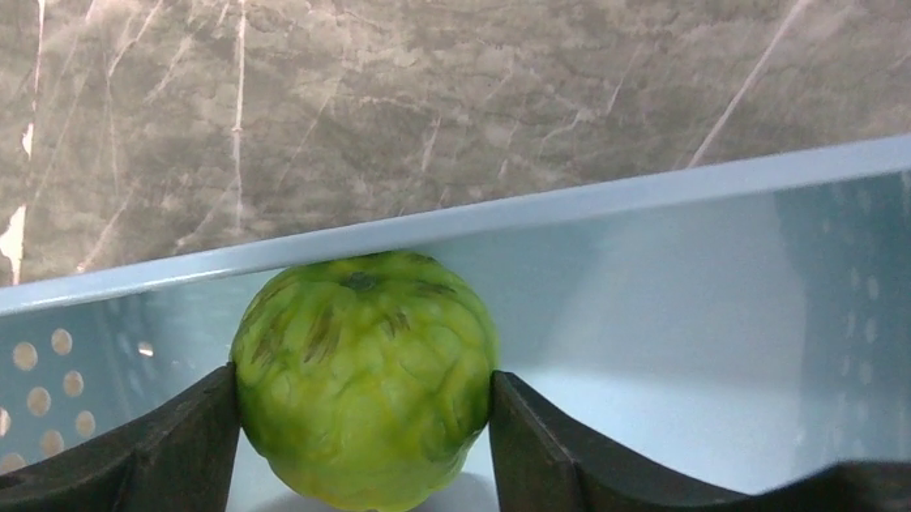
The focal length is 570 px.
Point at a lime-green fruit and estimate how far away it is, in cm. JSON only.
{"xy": [363, 346], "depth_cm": 12.7}
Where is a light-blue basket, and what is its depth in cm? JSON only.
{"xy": [709, 294], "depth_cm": 18.1}
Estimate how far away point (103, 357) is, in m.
0.201
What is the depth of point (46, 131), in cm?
19.8
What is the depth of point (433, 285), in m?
0.141
